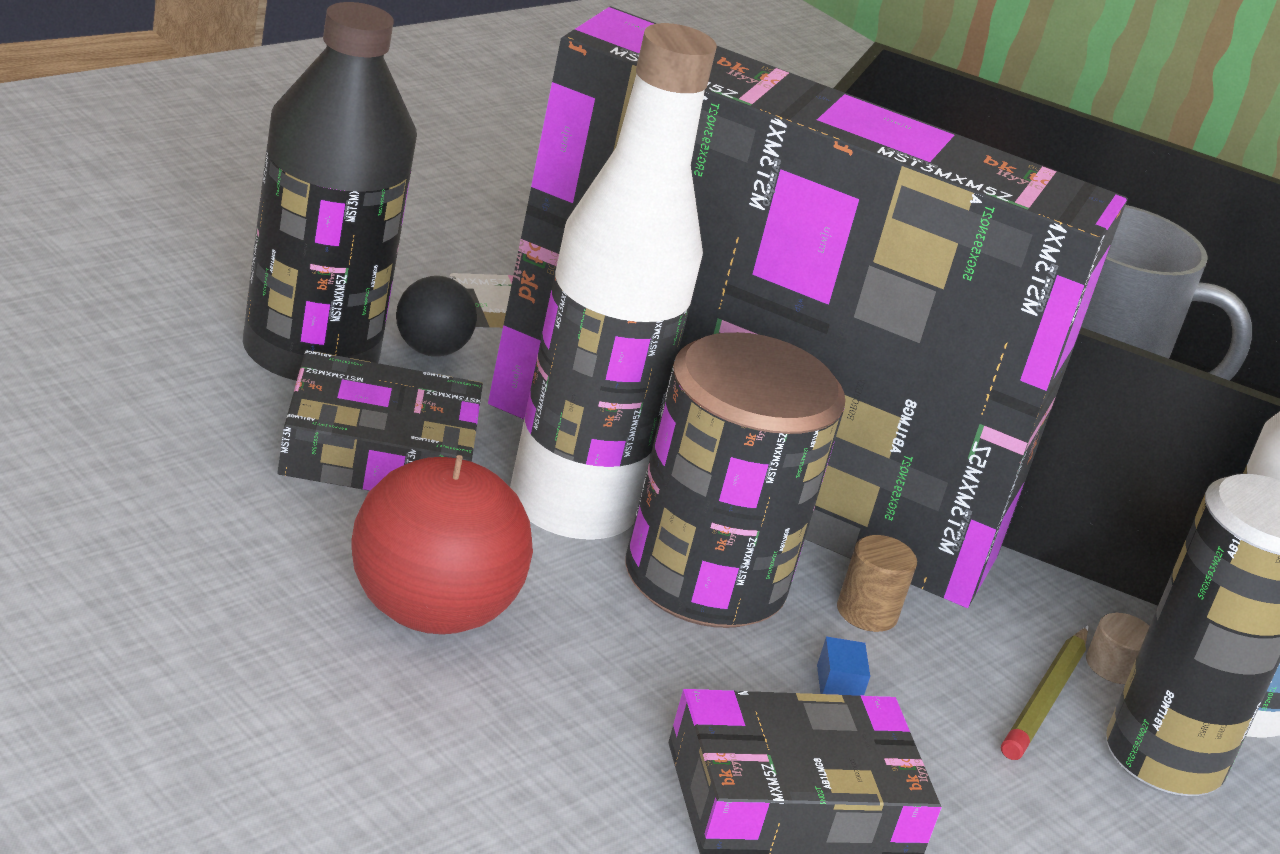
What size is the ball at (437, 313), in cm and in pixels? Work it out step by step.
True size ≈ 3.9 cm
Endpoints: (408, 344), (464, 287)
Size in the image = sqrt((464 - 408)^2 + (344 - 287)^2) = 80 px
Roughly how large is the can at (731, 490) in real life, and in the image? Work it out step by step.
True size ≈ 12.7 cm
Endpoints: (697, 623), (771, 337)
Size in the image = sqrt((771 - 697)^2 + (623 - 337)^2) = 295 px
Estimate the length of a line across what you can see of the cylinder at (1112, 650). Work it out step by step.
True size ≈ 3.2 cm
Endpoints: (1102, 677), (1128, 614)
Size in the image = sqrt((1128 - 1102)^2 + (677 - 614)^2) = 68 px
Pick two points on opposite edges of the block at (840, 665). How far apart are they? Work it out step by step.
True size ≈ 2.2 cm
Endpoints: (817, 665), (868, 666)
Size in the image = sqrt((868 - 817)^2 + (666 - 665)^2) = 51 px
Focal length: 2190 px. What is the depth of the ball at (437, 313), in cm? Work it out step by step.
Distance from the camera = focal length * true size / size in the image = 2190 * 3.9 / 80 = 106.8 cm
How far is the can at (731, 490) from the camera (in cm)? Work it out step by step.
Distance from the camera = focal length * true size / size in the image = 2190 * 12.7 / 295 = 94.3 cm
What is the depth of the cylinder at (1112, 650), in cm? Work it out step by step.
Distance from the camera = focal length * true size / size in the image = 2190 * 3.2 / 68 = 103.1 cm
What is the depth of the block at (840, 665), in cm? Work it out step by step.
Distance from the camera = focal length * true size / size in the image = 2190 * 2.2 / 51 = 94.5 cm
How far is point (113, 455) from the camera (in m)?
0.966
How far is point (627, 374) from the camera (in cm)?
93.9
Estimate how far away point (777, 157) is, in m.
0.943
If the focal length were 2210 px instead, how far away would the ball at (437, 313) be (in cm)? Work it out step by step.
Distance from the camera = focal length * true size / size in the image = 2210 * 3.9 / 80 = 107.7 cm
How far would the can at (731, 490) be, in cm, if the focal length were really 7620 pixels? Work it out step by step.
Distance from the camera = focal length * true size / size in the image = 7620 * 12.7 / 295 = 328.0 cm
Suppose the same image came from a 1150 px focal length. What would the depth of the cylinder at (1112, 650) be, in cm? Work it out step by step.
Distance from the camera = focal length * true size / size in the image = 1150 * 3.2 / 68 = 54.1 cm
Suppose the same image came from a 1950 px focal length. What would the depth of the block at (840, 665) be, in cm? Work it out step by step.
Distance from the camera = focal length * true size / size in the image = 1950 * 2.2 / 51 = 84.1 cm
